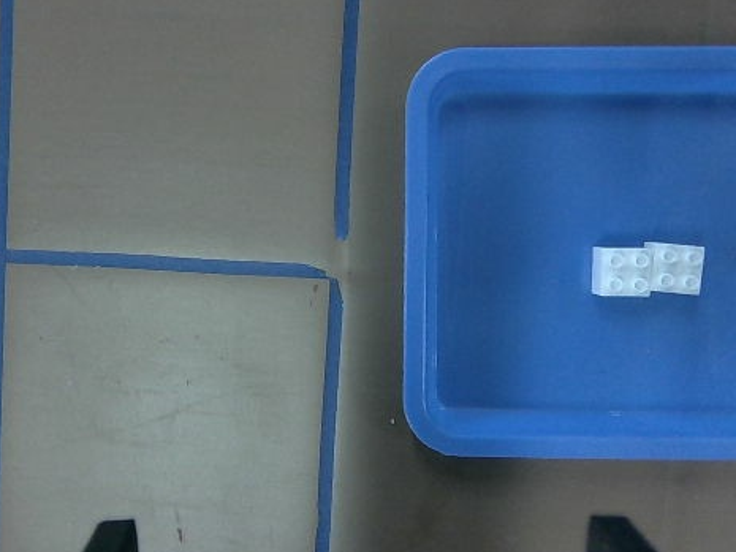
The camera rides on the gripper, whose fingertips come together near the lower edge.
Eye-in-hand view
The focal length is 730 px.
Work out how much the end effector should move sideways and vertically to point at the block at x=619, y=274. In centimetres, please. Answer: right 18.9cm, up 1.3cm
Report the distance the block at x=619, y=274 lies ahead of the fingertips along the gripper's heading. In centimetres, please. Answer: approximately 32.7cm
